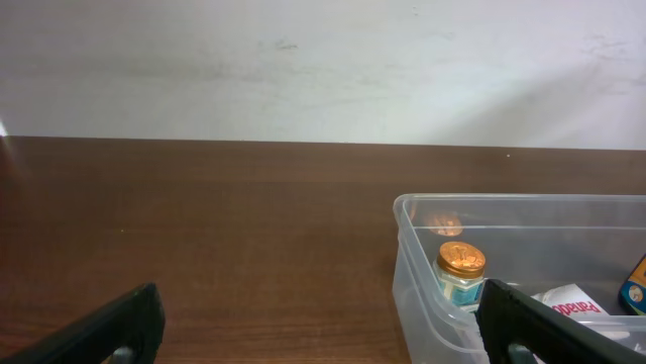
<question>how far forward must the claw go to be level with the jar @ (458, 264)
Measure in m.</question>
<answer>0.141 m</answer>
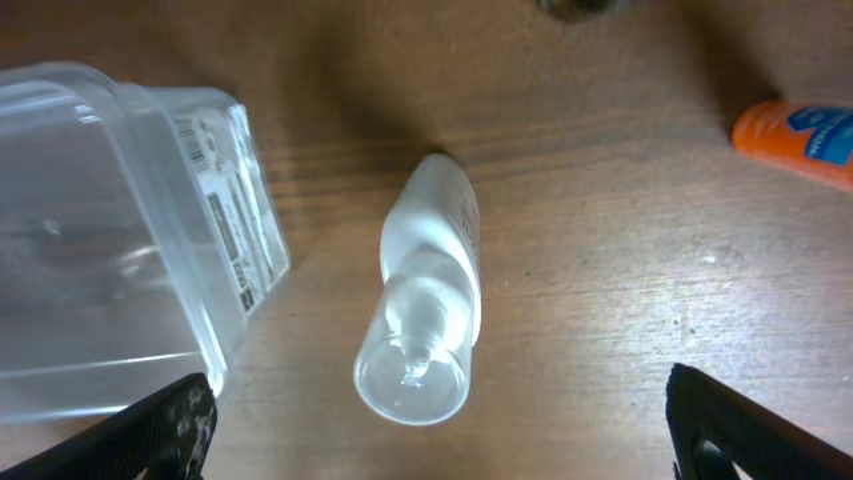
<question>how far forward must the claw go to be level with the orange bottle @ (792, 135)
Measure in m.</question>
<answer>0.100 m</answer>
